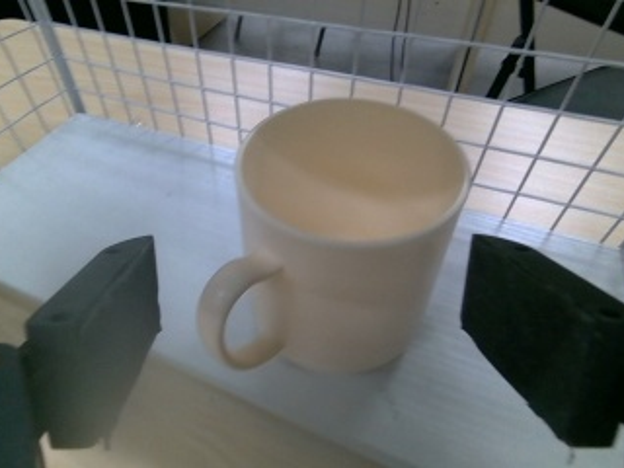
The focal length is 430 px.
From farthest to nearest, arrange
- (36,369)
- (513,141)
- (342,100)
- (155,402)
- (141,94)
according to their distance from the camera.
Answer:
1. (141,94)
2. (513,141)
3. (155,402)
4. (342,100)
5. (36,369)

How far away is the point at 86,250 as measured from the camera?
235 millimetres

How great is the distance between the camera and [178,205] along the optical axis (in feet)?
0.860

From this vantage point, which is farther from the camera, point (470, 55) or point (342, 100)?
point (470, 55)

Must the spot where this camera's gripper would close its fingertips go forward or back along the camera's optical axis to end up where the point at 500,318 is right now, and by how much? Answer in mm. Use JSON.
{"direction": "back", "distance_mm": 21}

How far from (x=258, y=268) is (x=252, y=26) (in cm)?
223.4

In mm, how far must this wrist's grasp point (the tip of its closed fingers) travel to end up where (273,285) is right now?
39

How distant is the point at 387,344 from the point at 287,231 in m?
0.076

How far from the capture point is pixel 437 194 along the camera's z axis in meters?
0.166

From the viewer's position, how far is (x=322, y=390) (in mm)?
187

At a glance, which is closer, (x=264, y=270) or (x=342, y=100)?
(x=264, y=270)

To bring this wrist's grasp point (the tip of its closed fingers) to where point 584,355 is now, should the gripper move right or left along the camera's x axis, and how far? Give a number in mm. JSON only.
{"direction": "right", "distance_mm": 45}

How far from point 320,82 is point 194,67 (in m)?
0.131

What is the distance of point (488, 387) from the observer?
0.191 meters

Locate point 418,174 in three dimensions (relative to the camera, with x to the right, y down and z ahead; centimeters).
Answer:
(4.2, -2.4, 17.3)

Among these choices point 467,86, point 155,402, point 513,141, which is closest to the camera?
point 155,402

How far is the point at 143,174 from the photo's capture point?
28.2cm

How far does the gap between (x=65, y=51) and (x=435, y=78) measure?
151.9cm

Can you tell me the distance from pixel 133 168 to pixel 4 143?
0.139m

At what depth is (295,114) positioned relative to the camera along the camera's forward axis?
6.71 inches

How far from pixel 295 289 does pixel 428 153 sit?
0.075m

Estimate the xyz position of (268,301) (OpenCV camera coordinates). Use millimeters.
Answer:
(-17, 25, 158)

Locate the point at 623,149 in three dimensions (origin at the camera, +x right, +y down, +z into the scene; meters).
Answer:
(0.228, -0.063, 0.332)

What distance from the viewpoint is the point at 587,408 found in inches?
2.91

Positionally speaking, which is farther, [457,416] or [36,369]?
[457,416]

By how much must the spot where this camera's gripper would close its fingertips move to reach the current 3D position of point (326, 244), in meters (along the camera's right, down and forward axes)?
(0.005, -0.003, 0.011)

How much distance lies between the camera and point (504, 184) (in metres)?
0.302
